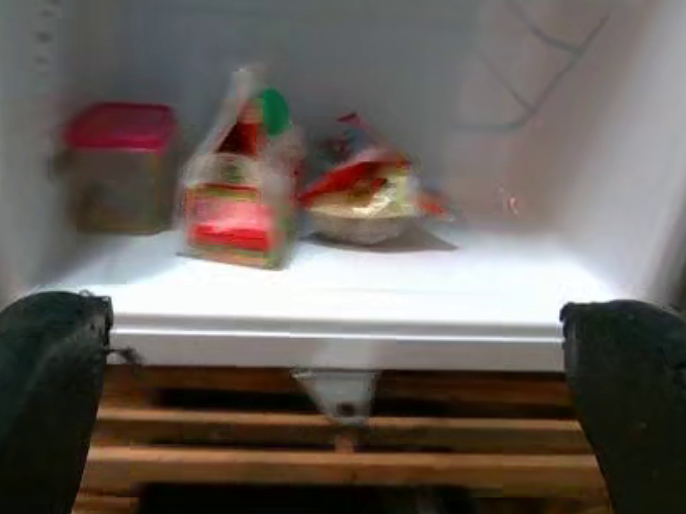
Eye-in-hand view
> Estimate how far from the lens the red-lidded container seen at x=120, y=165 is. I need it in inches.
About 16.3 inches.
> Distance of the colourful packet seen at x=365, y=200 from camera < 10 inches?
No.
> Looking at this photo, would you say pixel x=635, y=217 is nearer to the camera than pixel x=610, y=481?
No.
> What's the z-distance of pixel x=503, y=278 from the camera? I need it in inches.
About 17.5 inches.
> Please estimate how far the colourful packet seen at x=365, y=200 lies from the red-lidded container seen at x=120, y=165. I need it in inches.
About 6.3 inches.
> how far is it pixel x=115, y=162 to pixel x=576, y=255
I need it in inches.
About 12.3 inches.
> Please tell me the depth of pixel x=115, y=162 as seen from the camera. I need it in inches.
About 16.2 inches.
